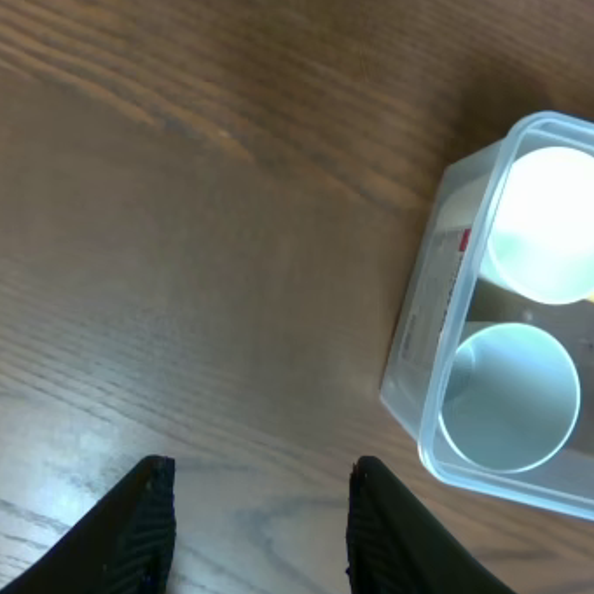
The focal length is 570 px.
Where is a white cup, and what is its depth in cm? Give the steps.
Location: (514, 392)
Edge pixels: (494, 471), (530, 327)
Apparent size = sqrt((530 - 494)^2 + (471 - 327)^2) = 148 px
Physical size: about 7.7 cm
Depth = focal length * physical size / apparent size = 570 * 7.7 / 148 = 29.7 cm
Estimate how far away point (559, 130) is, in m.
0.272
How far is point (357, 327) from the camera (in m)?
0.364
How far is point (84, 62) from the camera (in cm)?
33.5
